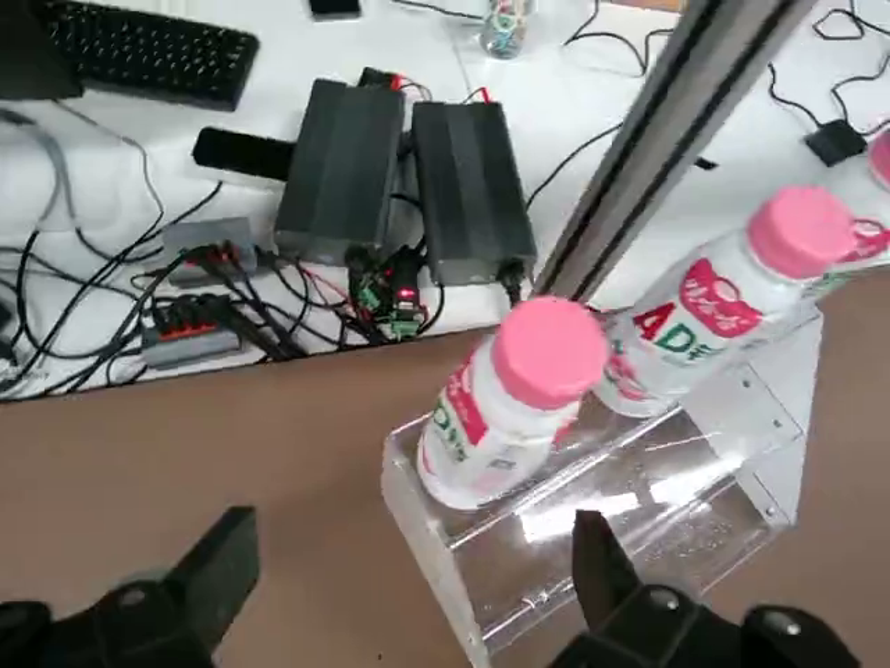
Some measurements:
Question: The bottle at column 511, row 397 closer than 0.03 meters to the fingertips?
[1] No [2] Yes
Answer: [1]

